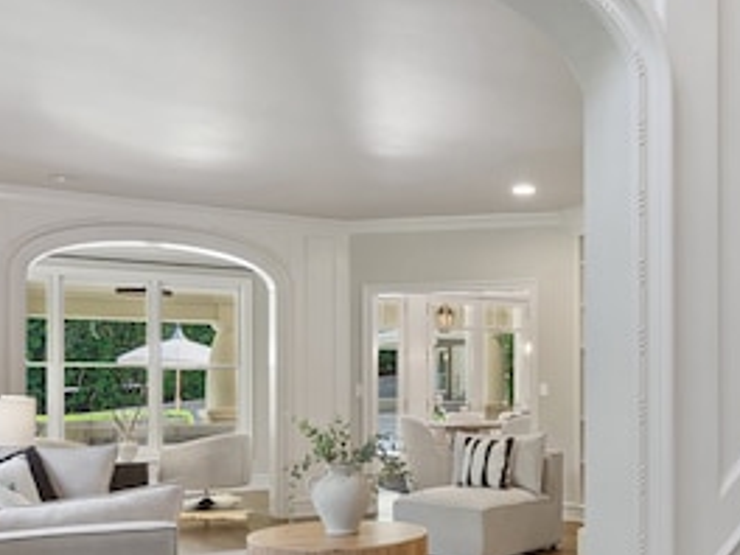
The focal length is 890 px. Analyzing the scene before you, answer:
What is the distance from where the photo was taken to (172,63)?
176 inches

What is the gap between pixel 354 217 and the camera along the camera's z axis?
27.2 feet

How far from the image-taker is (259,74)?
456 centimetres

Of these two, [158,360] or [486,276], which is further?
[158,360]

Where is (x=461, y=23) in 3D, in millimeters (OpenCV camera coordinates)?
(398, -1025, 3776)

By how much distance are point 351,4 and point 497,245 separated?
4430mm

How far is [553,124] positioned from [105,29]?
7.57 feet

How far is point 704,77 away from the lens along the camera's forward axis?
2.59 metres

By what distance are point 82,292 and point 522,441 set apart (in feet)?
17.2

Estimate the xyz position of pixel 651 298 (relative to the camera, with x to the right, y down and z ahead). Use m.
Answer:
(0.80, 0.06, 2.42)

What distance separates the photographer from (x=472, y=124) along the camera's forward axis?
5.16 meters

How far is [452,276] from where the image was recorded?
8043 mm

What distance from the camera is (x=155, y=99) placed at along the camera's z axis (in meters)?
5.04

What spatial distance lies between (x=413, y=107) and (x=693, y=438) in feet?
9.47

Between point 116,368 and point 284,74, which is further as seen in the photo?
point 116,368

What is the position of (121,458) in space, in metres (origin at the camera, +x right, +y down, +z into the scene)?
(-2.22, 1.72, 8.76)

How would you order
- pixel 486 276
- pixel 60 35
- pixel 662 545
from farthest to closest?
pixel 486 276
pixel 60 35
pixel 662 545

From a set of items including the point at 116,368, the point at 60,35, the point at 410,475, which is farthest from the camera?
the point at 116,368

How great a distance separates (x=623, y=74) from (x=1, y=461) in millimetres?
3996

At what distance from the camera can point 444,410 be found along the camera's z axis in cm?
1032

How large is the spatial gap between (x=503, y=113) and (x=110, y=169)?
3046 millimetres

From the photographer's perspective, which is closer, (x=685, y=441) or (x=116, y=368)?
(x=685, y=441)

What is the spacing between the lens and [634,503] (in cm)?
237
